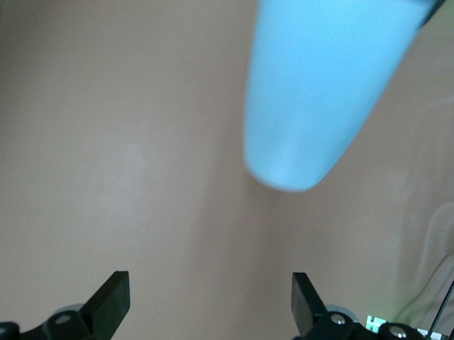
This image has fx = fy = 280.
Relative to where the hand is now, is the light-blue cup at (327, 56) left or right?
right
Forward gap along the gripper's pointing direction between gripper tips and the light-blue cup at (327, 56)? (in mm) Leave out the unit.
35
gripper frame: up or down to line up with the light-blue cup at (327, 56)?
up
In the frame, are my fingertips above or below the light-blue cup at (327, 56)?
below
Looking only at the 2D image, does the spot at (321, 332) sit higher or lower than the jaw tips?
lower
